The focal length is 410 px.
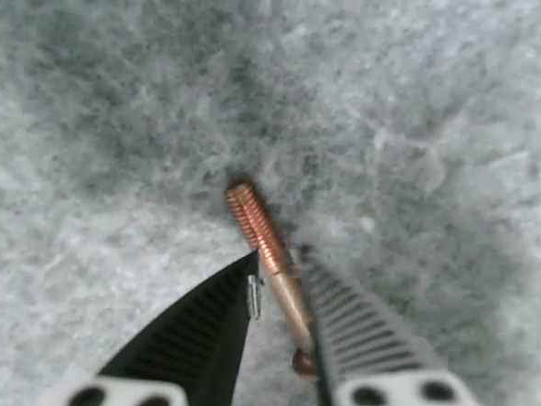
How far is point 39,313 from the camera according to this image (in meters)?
0.13

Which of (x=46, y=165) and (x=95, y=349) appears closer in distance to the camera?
(x=46, y=165)

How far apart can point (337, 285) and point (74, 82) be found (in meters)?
0.09

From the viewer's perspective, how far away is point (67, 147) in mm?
117

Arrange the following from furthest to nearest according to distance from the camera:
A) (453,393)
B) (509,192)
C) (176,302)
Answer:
(509,192) → (176,302) → (453,393)

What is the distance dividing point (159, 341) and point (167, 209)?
44 millimetres

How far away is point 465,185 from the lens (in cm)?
12.5

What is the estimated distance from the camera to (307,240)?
12.9cm

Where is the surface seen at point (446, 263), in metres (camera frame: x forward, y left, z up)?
(0.133, -0.057, -0.020)

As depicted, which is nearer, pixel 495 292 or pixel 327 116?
pixel 327 116

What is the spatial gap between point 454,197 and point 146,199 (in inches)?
3.66

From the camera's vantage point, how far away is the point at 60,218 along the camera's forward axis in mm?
124

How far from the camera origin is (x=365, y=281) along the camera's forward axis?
13.4 cm

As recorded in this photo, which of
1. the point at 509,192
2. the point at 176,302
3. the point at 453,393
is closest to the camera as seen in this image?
the point at 453,393

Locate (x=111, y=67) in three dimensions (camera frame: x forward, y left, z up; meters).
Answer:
(0.111, 0.043, 0.036)

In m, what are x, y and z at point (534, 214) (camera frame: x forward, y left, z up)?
(0.129, -0.082, -0.004)

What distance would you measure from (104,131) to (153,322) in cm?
5.5

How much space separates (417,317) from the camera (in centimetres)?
13.9

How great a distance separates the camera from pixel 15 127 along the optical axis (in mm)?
115

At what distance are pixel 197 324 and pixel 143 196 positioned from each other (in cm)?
4.4

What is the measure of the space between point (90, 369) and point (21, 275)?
0.04 m

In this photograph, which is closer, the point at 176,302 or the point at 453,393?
the point at 453,393

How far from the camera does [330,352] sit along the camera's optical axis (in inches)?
3.33
